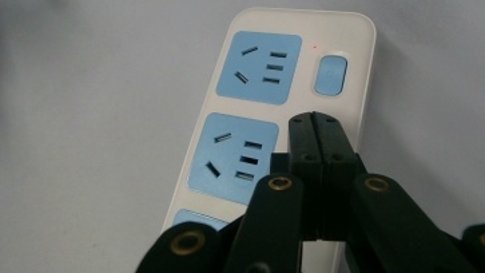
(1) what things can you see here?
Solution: there's a white power strip with light blue socket panels on a pale grey surface, and a black gripper in front of it.
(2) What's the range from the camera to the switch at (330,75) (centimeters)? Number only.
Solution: 12.0
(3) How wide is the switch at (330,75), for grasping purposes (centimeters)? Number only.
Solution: 1.1
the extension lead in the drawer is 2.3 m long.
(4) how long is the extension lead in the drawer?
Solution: the extension lead in the drawer is 2.3 m long.
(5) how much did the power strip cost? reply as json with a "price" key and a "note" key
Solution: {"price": null, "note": "can't tell the price from a photo"}
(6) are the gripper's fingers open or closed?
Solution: closed, tips together
